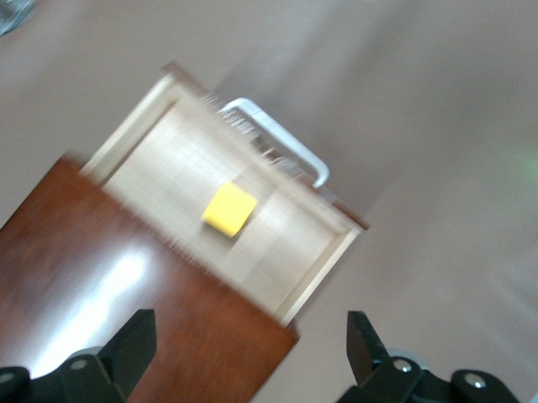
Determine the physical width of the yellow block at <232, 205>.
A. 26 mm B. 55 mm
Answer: B. 55 mm
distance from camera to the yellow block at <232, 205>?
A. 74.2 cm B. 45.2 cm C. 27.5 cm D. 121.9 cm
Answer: B. 45.2 cm
